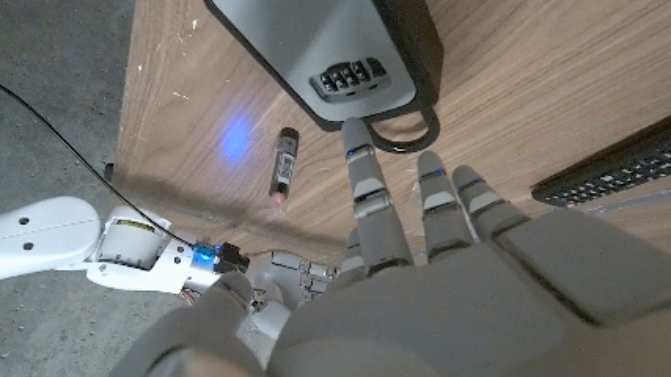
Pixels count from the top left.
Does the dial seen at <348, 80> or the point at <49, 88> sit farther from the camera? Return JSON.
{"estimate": "point at <49, 88>"}

